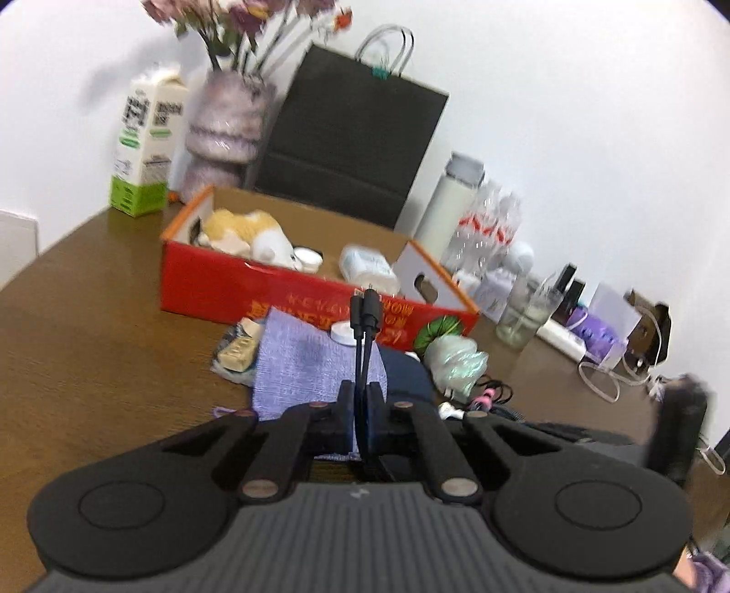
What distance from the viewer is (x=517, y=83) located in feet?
1.838

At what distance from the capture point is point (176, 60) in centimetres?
45.0

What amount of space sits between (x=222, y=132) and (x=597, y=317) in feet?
2.685

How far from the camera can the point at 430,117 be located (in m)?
0.489

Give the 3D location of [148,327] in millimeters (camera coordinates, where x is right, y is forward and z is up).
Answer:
(-181, 251, -20)

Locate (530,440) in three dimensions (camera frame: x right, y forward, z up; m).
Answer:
(0.045, 0.077, -0.036)

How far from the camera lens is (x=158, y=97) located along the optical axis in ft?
1.084

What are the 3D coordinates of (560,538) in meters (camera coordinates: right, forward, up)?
(0.033, 0.039, -0.039)

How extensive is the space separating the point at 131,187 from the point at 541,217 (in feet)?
2.784

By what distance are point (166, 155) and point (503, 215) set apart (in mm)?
664

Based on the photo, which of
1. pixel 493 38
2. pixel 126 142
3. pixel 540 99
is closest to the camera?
pixel 126 142

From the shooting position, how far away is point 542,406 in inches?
14.96

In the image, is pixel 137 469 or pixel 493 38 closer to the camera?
pixel 137 469

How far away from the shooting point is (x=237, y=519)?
1.89 inches

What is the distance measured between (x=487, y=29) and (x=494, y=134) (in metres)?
0.240

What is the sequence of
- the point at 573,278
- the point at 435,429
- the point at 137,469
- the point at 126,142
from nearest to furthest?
the point at 137,469, the point at 435,429, the point at 126,142, the point at 573,278

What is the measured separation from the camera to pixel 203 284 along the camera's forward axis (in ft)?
0.880

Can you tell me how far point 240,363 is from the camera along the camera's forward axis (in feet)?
0.790

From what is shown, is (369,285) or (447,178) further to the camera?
(447,178)

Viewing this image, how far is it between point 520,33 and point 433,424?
80.5 cm

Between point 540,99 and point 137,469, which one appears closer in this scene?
point 137,469

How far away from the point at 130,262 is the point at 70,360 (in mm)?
166

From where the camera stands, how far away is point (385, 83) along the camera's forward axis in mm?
466
